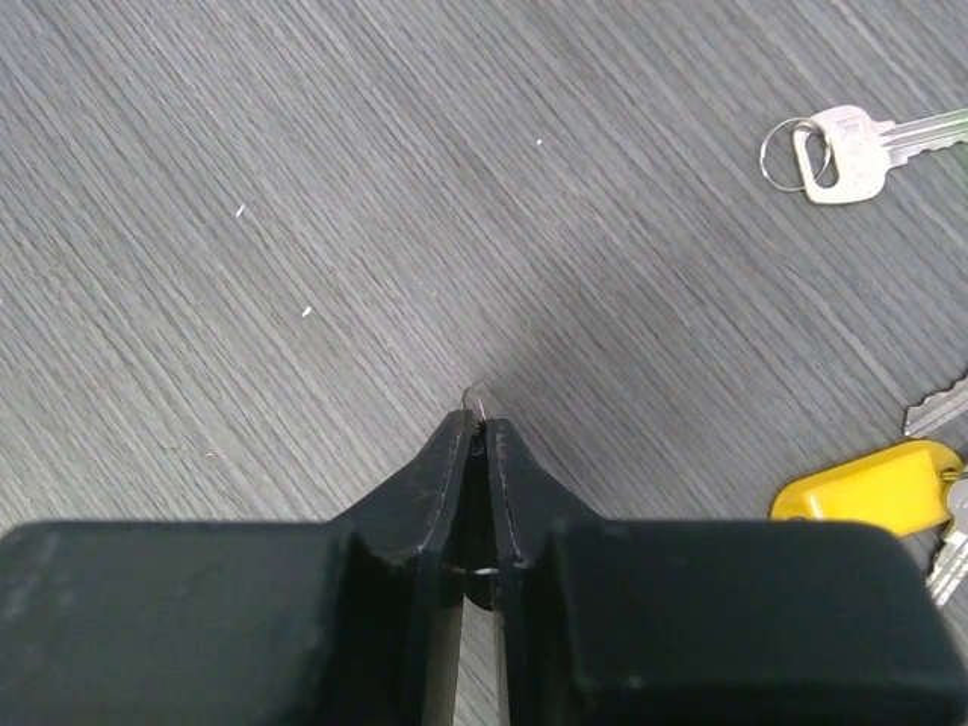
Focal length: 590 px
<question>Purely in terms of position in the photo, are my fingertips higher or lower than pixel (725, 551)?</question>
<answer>The fingertips are higher in the photo.</answer>
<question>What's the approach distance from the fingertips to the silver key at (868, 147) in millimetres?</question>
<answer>It's 54 mm.</answer>
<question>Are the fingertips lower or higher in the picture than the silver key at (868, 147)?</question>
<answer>In the picture, the fingertips appear lower than the silver key at (868, 147).</answer>
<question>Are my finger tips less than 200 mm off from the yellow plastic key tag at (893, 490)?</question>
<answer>Yes.</answer>
